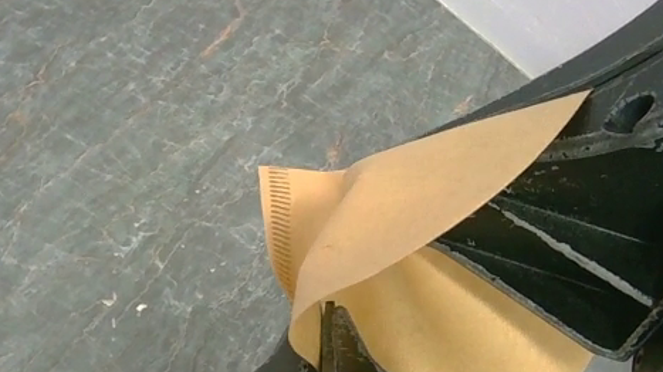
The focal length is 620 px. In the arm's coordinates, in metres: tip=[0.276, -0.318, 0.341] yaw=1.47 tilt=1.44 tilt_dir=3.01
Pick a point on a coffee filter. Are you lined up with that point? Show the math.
Coffee filter: at (430, 227)
Going straight down, the gripper lands at: (323, 320)
Error right in the picture ≈ 0.014 m
Error up in the picture ≈ 0.004 m
Picture right, in the arm's axes = (cos(yaw), sin(yaw)) = (cos(1.47), sin(1.47)) = (0.101, 0.995)
Picture up, in the arm's axes = (-sin(yaw), cos(yaw)) = (-0.995, 0.101)
Move = error right · picture right + error up · picture up = 0.014 · (0.101, 0.995) + 0.004 · (-0.995, 0.101) = (-0.003, 0.014) m
Target = tip + move = (0.276, -0.318) + (-0.003, 0.014) = (0.273, -0.304) m
Length of the move = √((-0.003)² + 0.014²) = 0.014 m
Lined up (within 0.02 m)? 0.014 < 0.02, so yes
